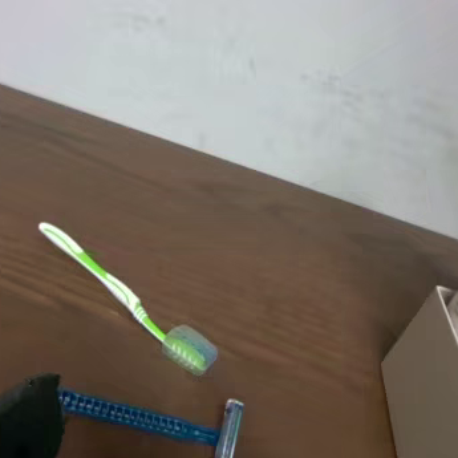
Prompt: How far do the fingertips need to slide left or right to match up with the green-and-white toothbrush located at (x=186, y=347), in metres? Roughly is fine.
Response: 0.05 m left, more or less.

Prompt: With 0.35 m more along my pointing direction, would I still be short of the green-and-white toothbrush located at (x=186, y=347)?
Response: No

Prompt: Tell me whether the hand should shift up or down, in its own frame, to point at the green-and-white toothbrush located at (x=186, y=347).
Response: Move down.

